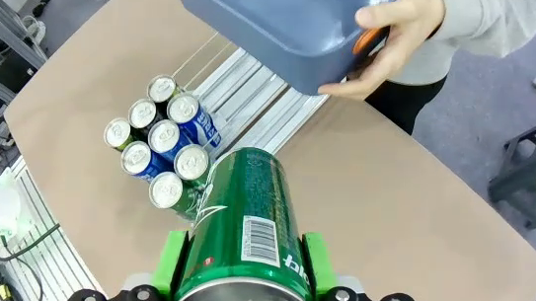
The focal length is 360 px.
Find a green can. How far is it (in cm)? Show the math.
Location: (170, 192)
Endpoints: (170, 208), (181, 181)
Size in pixels = √((181 − 170)² + (208 − 181)²) = 29 px
Physical size ≈ 4.2 cm
Depth = focal length × physical size ÷ size in pixels = 360 × 4.2 ÷ 29 = 52.1 cm
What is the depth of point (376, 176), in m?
0.569
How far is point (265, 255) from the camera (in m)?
0.106
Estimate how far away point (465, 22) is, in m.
0.300
